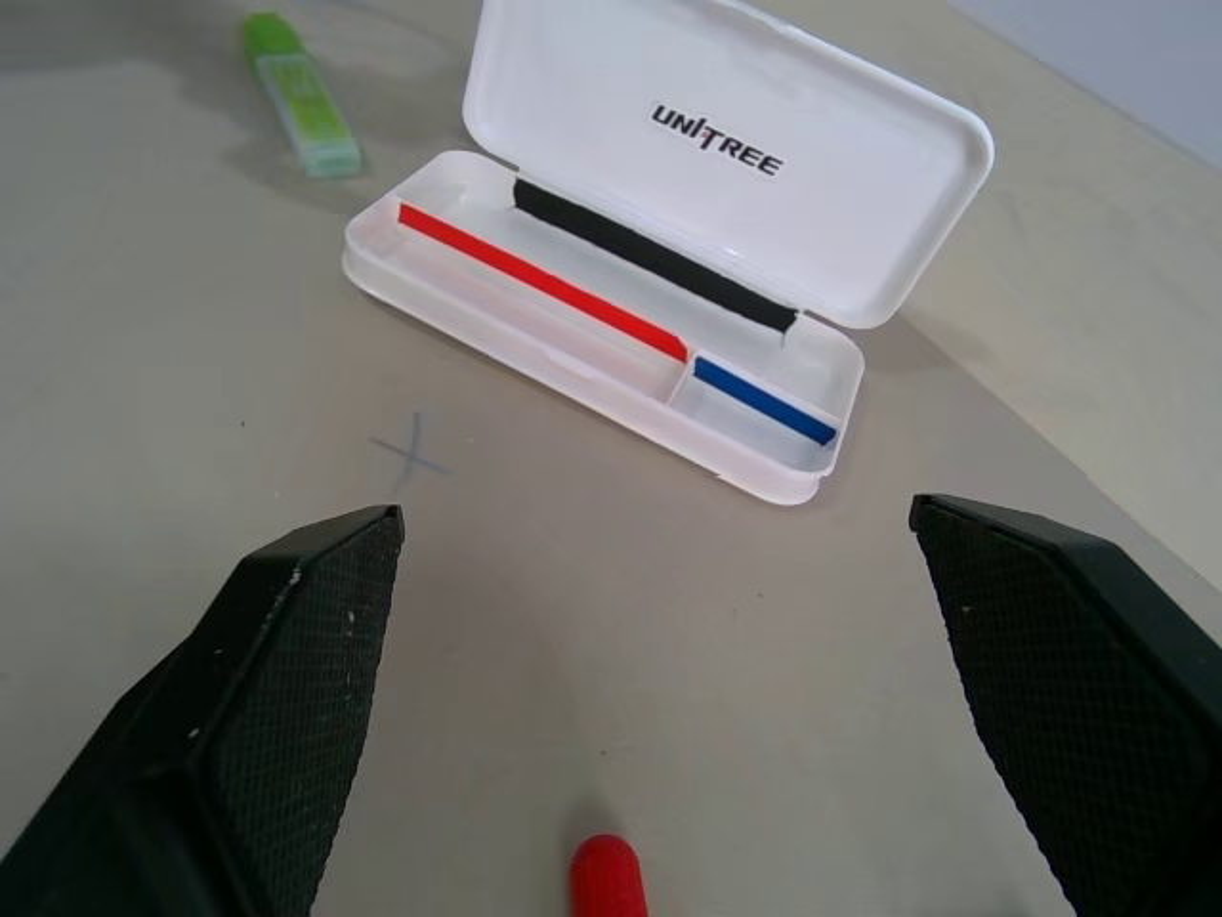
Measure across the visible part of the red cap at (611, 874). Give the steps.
Real span ≈ 1.8 cm
Edges: (569, 874), (642, 874)
Span in the image = 642 − 569 = 73 px
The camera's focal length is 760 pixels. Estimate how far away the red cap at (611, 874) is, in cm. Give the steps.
Depth = focal length × real span / span in the image = 760 × 1.8 / 73 = 18.7 cm
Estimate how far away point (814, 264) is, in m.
0.331
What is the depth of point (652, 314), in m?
0.321
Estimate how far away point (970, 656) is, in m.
0.088
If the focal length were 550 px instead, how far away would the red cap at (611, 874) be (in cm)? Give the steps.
Depth = focal length × real span / span in the image = 550 × 1.8 / 73 = 13.6 cm
